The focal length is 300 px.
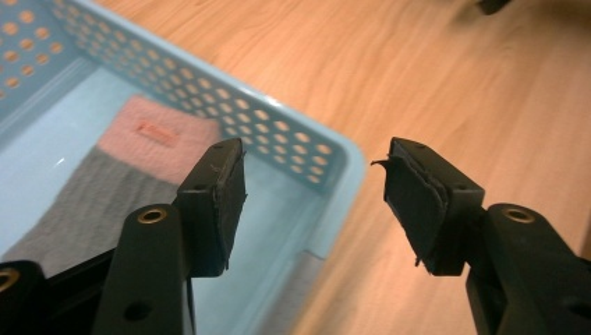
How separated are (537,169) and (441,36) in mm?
163

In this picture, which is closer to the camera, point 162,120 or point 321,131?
point 321,131

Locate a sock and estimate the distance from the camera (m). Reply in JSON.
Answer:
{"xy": [105, 189], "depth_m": 0.207}

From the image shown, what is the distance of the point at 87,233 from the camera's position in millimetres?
204

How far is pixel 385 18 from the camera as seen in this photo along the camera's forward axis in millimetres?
328

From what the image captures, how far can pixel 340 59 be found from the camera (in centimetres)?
30.3

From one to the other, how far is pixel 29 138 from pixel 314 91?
9.80 inches

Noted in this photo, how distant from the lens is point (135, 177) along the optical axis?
8.25 inches

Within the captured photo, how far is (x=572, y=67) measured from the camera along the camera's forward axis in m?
0.314

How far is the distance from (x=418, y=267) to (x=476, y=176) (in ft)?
0.318

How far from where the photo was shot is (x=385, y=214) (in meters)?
0.243

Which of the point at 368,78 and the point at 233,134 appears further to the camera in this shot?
the point at 368,78

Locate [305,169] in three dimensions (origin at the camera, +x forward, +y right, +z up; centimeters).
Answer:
(22.1, 0.7, -0.1)

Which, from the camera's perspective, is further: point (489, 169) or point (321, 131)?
point (489, 169)

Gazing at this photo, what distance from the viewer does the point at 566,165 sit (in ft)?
0.882

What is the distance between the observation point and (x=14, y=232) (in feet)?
0.734

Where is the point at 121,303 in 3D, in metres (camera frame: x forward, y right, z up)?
(0.050, -0.029, -0.023)

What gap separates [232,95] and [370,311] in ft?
0.581
